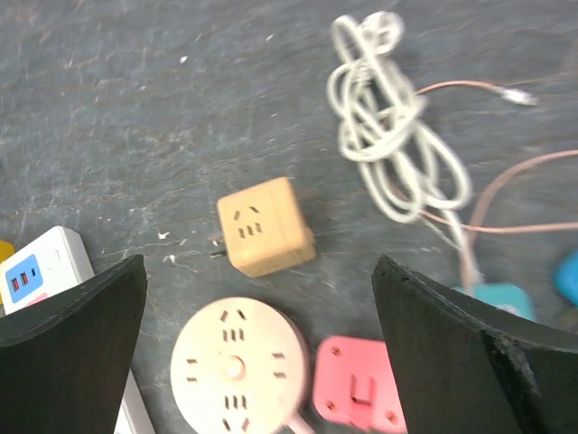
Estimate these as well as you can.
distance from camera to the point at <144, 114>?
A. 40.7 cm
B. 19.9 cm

A. 40.7 cm

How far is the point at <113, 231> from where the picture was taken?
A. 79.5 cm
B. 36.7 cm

B. 36.7 cm

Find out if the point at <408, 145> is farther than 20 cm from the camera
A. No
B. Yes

B. Yes

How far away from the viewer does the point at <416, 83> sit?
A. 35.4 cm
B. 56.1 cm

A. 35.4 cm

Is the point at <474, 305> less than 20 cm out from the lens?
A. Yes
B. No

A. Yes

